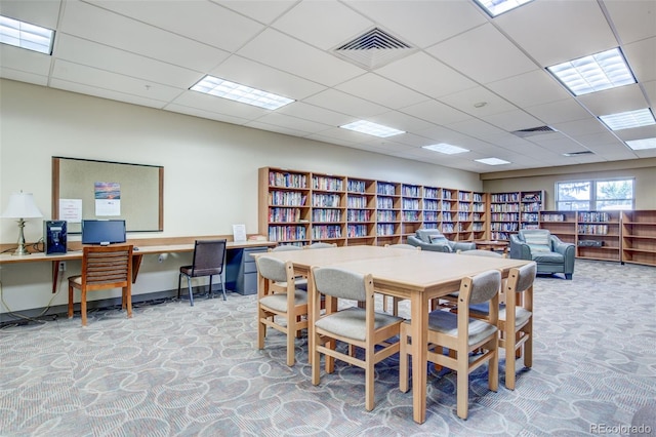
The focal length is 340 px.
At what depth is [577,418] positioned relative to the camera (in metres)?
1.96

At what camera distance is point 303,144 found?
636 cm

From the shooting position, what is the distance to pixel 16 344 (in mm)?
3076

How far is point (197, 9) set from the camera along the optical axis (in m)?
2.44

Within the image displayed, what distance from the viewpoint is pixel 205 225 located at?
16.9 ft

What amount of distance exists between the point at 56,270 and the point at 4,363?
1464 millimetres

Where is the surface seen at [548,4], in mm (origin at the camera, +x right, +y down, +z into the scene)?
(1510, -1461, 2320)

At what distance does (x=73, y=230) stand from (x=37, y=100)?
4.98ft

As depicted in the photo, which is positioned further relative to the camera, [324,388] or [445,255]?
[445,255]

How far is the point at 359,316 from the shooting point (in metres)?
2.36

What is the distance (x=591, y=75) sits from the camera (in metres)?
3.48

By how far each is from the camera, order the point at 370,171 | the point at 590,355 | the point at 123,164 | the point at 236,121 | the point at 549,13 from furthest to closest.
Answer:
1. the point at 370,171
2. the point at 236,121
3. the point at 123,164
4. the point at 590,355
5. the point at 549,13

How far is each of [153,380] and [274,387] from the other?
88cm

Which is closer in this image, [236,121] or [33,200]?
[33,200]

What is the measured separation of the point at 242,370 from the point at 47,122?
368cm

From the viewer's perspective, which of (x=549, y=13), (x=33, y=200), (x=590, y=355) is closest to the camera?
(x=549, y=13)

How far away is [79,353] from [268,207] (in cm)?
323

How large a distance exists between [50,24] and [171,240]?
285cm

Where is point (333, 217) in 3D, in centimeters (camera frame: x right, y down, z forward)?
(11, -1, 666)

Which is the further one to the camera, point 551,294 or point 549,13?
point 551,294

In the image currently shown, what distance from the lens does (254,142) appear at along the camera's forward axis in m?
5.69

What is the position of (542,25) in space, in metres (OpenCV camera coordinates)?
(1.63, -1.46, 2.57)

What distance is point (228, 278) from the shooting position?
5.37m
